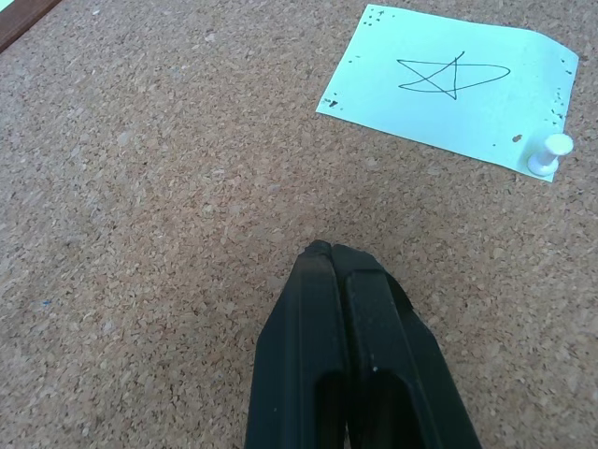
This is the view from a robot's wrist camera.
pixel (x=507, y=189) depth estimate: 0.110 m
closer to viewer pixel (x=323, y=301) vs pixel (x=491, y=292): pixel (x=323, y=301)
more remote of pixel (x=106, y=380) and pixel (x=289, y=123): pixel (x=289, y=123)
distance camera to pixel (x=490, y=191): 0.111 m
pixel (x=157, y=422) distance from viewpoint: 0.096 m
pixel (x=323, y=301) to pixel (x=491, y=292) dist: 0.058 m
